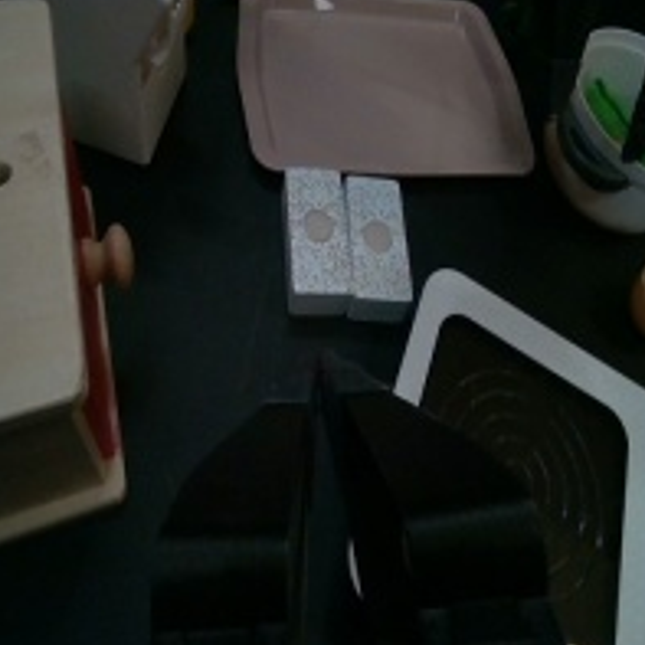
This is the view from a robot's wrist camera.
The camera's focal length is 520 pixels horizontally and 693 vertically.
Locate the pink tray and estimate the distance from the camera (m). (384, 73), 0.452 m
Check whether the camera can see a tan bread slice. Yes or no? No
